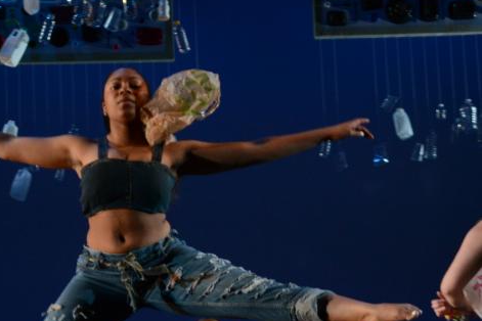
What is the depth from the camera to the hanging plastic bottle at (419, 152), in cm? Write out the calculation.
Opposite edges: (418, 142), (418, 162)
Real size across the line of sight ≈ 16.8 cm
Size in the image = 162 - 142 = 20 px
Focal length ≈ 1140 px
Depth = focal length * real size / size in the image = 1140 * 16.8 / 20 = 957.6 cm
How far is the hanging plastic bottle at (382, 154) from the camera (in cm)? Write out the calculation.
Opposite edges: (381, 143), (381, 166)
Real size across the line of sight ≈ 17.7 cm
Size in the image = 166 - 143 = 23 px
Depth = focal length * real size / size in the image = 1140 * 17.7 / 23 = 877.3 cm
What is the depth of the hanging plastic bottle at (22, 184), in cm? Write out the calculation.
Opposite edges: (27, 167), (16, 200)
Real size across the line of sight ≈ 27.9 cm
Size in the image = sqrt((27 - 16)^2 + (200 - 167)^2) = 35 px
Depth = focal length * real size / size in the image = 1140 * 27.9 / 35 = 908.7 cm
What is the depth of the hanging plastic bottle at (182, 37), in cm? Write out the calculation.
Opposite edges: (175, 20), (185, 54)
Real size across the line of sight ≈ 26.9 cm
Size in the image = sqrt((185 - 175)^2 + (54 - 20)^2) = 35 px
Depth = focal length * real size / size in the image = 1140 * 26.9 / 35 = 876.2 cm
